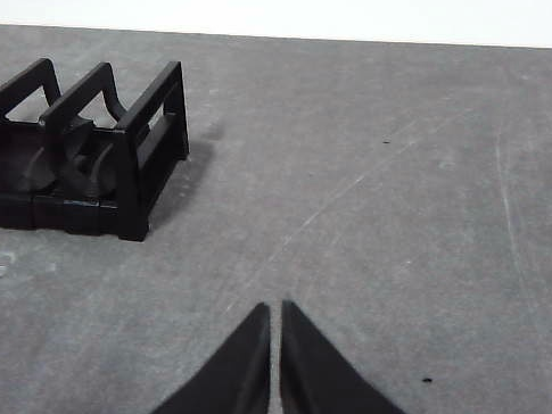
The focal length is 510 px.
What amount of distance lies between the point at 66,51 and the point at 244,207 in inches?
15.32

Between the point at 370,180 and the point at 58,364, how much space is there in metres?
0.248

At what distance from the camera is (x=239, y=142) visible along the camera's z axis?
1.437ft

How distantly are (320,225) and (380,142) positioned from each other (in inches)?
5.33

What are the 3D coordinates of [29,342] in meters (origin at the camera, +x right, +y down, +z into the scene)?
(-0.124, 0.068, 0.259)

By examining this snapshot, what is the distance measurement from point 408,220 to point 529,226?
8.1cm

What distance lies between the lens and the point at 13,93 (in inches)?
13.34

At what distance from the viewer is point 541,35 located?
0.664 meters

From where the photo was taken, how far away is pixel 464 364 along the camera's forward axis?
0.255 meters

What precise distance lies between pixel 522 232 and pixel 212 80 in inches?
13.75

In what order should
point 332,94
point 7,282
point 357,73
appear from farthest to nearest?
1. point 357,73
2. point 332,94
3. point 7,282

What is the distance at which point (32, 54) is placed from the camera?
603 millimetres

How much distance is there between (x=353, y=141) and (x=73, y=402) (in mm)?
302

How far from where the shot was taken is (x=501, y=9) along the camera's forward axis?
649mm

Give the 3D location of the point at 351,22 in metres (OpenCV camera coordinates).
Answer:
(0.098, -0.243, 0.670)

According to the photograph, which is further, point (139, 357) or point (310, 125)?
point (310, 125)

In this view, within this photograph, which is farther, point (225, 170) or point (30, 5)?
point (30, 5)

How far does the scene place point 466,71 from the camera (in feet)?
1.954

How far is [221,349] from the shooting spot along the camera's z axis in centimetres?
9.8

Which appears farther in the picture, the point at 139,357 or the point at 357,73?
the point at 357,73

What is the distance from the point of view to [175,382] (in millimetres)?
242

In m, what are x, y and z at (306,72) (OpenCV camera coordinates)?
(0.035, -0.153, 0.580)

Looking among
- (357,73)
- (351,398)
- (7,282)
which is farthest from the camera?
(357,73)
